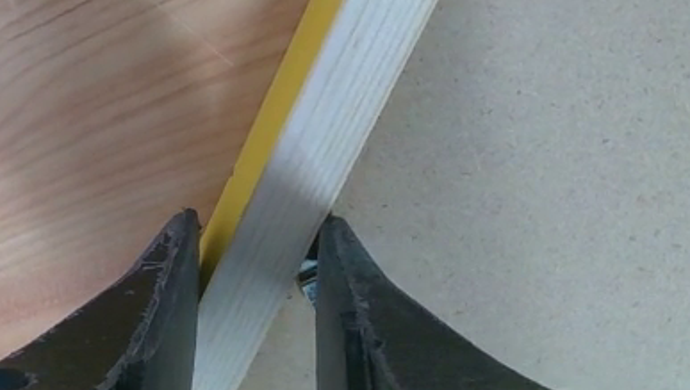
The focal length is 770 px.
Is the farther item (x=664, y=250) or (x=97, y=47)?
(x=664, y=250)

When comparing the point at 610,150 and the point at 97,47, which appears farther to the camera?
the point at 610,150

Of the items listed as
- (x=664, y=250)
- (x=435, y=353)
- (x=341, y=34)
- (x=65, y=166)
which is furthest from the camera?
(x=664, y=250)

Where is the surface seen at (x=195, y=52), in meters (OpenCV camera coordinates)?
(-0.028, -0.027, 0.141)

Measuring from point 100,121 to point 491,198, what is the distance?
79 mm

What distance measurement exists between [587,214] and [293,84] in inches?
2.75

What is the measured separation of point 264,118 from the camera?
14.1 cm

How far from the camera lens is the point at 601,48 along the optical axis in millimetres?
148

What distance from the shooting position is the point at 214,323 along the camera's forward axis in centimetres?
14.5

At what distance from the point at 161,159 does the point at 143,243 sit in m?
0.020

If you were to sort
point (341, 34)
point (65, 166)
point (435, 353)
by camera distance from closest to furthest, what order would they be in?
point (435, 353) → point (341, 34) → point (65, 166)

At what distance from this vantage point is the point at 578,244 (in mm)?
167

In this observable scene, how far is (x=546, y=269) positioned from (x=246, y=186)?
0.069 meters

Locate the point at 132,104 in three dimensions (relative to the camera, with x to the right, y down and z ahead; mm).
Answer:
(-41, -17, 143)

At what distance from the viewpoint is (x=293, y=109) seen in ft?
0.424

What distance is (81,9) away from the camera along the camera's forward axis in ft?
0.437

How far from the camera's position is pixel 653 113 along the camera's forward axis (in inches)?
6.13

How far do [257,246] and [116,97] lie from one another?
1.54 inches

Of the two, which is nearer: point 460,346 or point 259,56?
point 460,346

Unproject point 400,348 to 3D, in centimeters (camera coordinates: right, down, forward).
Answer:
(0.6, 1.7, 8.7)

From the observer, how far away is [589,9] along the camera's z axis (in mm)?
144

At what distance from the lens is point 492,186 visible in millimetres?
157

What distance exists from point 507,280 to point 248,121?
64 millimetres
